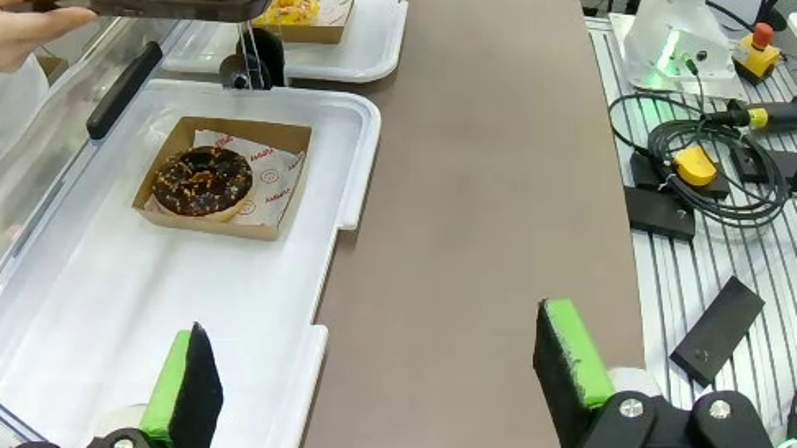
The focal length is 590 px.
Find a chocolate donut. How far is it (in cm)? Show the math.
Location: (204, 182)
Endpoints: (156, 175), (250, 189)
Apparent span = √((250 − 156)² + (189 − 175)²) = 95 px
Real span ≈ 8.9 cm
Distance from the camera = focal length × real span ÷ apparent span = 590 × 8.9 ÷ 95 = 55.3 cm
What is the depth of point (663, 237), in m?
0.670
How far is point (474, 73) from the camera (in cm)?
69.0
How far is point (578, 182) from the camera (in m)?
0.554
